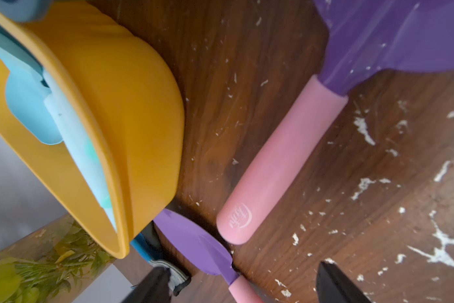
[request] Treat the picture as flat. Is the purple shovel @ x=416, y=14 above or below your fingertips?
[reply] above
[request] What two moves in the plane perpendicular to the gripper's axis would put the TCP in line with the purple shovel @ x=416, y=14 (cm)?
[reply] right by 5.5 cm / up by 9.3 cm
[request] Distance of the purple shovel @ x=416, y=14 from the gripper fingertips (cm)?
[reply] 11.0 cm
